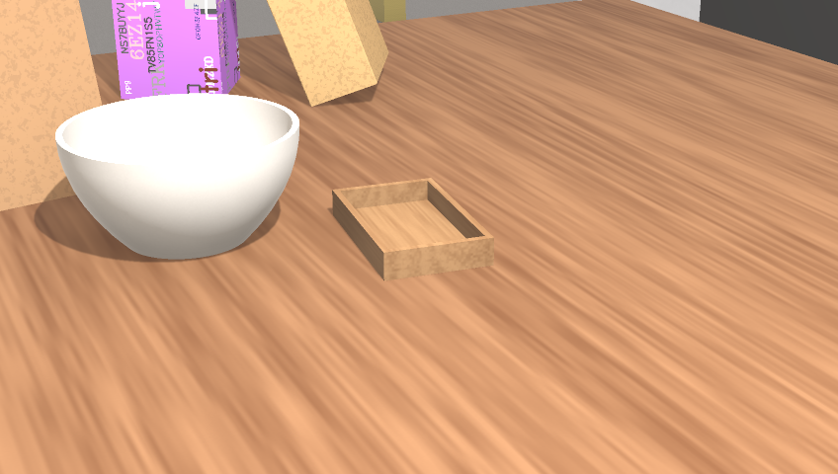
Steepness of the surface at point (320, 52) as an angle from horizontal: 90°
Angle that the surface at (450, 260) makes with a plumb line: 0°
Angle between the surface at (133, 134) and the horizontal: 73°
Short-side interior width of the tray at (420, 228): 35 millimetres
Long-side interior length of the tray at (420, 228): 60 millimetres
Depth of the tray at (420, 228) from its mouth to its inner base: 8 millimetres
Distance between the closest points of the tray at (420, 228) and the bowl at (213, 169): 21 millimetres
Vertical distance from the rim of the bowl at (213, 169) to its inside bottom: 39 millimetres
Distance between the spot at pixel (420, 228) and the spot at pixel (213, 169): 86 millimetres
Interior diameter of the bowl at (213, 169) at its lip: 81 millimetres
